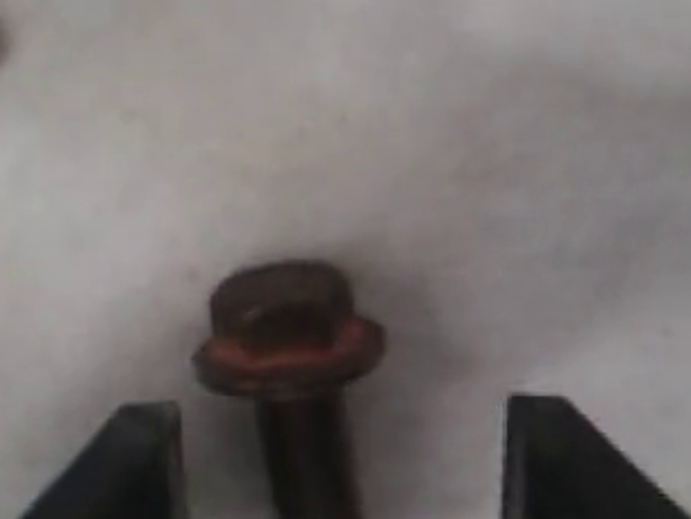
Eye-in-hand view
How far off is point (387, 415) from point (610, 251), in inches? 1.3 inches.
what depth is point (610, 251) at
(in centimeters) 13.1 centimeters.
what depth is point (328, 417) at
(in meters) 0.122 meters.
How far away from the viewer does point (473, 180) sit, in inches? 5.0 inches.
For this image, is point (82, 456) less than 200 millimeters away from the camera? Yes.
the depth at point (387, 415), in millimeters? 131 millimeters.
